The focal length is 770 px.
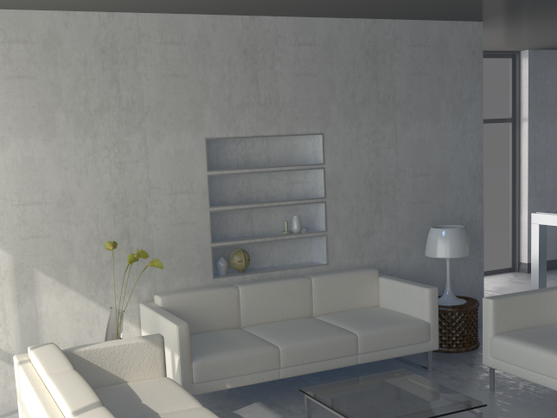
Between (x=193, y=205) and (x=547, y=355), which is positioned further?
(x=193, y=205)

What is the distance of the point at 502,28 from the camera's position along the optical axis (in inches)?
268

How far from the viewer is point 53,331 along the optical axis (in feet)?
16.2

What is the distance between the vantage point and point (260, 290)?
5309 mm

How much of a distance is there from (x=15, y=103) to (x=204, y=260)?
64.1 inches

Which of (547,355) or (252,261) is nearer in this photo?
(547,355)

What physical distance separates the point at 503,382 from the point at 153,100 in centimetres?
296

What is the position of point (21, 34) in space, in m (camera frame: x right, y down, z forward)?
(-1.59, -1.07, 4.76)

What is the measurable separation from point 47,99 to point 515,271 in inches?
240

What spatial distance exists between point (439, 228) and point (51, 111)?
289cm

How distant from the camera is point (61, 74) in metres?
4.88

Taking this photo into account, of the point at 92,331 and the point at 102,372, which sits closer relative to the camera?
the point at 102,372

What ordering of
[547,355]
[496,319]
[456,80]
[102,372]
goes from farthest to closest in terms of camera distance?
[456,80] → [496,319] → [547,355] → [102,372]

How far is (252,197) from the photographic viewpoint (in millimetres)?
5742

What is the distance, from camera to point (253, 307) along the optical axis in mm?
5297

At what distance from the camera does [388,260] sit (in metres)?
6.05

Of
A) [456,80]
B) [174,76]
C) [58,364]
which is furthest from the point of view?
[456,80]

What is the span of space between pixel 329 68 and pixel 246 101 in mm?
720

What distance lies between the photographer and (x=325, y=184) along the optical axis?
18.9 feet

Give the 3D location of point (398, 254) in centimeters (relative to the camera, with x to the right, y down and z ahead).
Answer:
(95, 36, 609)

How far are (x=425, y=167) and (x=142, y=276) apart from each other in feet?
8.01

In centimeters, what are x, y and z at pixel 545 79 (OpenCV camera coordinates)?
(299, -145, 879)

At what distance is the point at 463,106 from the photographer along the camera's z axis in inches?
247
